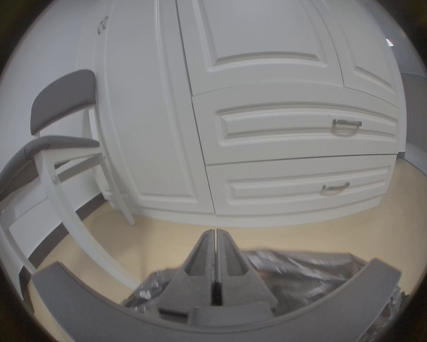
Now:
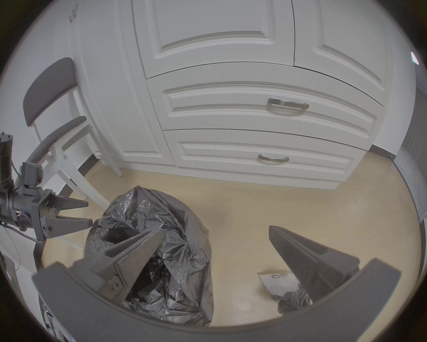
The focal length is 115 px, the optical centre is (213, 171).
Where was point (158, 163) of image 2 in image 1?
[188, 211]
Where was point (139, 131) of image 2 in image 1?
[168, 167]
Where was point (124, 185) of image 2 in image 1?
[137, 236]
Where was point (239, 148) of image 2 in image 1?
[303, 182]
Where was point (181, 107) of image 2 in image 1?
[238, 133]
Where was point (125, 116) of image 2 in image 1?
[153, 147]
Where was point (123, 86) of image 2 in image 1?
[156, 106]
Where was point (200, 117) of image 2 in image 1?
[262, 146]
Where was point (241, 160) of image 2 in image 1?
[303, 196]
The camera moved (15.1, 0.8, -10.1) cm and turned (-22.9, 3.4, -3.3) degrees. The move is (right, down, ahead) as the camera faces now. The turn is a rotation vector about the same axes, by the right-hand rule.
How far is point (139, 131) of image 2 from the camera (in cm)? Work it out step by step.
In image 1: (168, 167)
Lens distortion: too large to triangulate
Depth by eye ≈ 41.5 cm
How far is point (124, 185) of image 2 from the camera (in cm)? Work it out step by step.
In image 1: (137, 236)
Lens distortion: too large to triangulate
Depth by eye ≈ 57.7 cm
